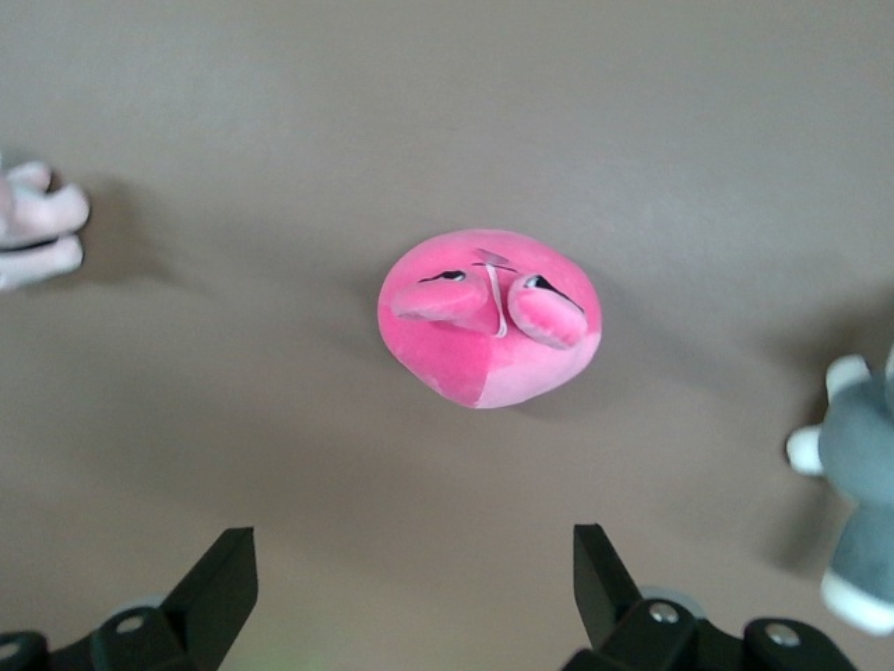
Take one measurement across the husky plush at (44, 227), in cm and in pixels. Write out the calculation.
Actual span ≈ 12.3 cm
Opposite edges: (44, 165), (44, 278)
Span in pixels = 278 − 165 = 113 px
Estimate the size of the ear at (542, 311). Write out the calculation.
Actual span ≈ 5.7 cm
Opposite edges: (510, 286), (579, 341)
Span in pixels = √((579 − 510)² + (341 − 286)²) = 88 px
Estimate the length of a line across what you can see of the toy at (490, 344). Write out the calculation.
Actual span ≈ 14.5 cm
Opposite edges: (490, 229), (490, 407)
Span in pixels = 407 − 229 = 178 px
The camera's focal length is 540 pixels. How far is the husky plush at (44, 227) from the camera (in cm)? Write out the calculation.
Depth = focal length × actual span / span in pixels = 540 × 12.3 / 113 = 58.8 cm
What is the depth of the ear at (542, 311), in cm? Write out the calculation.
Depth = focal length × actual span / span in pixels = 540 × 5.7 / 88 = 35.0 cm
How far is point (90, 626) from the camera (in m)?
0.685
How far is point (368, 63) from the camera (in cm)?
51.6
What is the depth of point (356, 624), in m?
0.617
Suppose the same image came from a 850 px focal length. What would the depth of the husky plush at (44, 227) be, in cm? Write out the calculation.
Depth = focal length × actual span / span in pixels = 850 × 12.3 / 113 = 92.5 cm
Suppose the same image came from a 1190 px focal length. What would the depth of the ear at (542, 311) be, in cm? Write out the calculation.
Depth = focal length × actual span / span in pixels = 1190 × 5.7 / 88 = 77.1 cm
